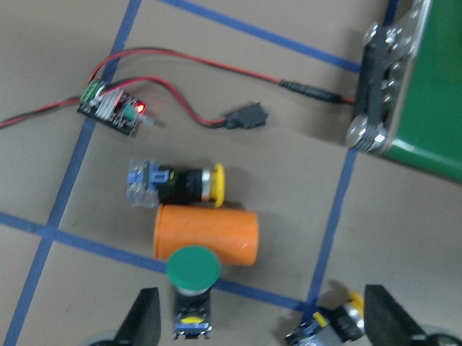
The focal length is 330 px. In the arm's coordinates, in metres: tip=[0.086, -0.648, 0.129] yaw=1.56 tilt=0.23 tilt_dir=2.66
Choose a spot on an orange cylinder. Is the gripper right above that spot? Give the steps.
Orange cylinder: pixel (227, 231)
Going straight down, the gripper lands at: (237, 262)
Gap right in the image ≈ -0.008 m
Gap up in the image ≈ 0.024 m
Image right, in the arm's axes = (cos(yaw), sin(yaw)) = (cos(1.56), sin(1.56)) = (0.011, 1.000)
Image up, in the arm's axes = (-sin(yaw), cos(yaw)) = (-1.000, 0.011)
Move = gap right × image right + gap up × image up = -0.008 × (0.011, 1.000) + 0.024 × (-1.000, 0.011) = (-0.024, -0.008) m
New position = tip + move = (0.086, -0.648) + (-0.024, -0.008) = (0.062, -0.656) m
Length of the move = √((-0.024)² + (-0.008)²) = 0.025 m
Lined up (within 0.02 m)? 0.025 ≥ 0.02, so no
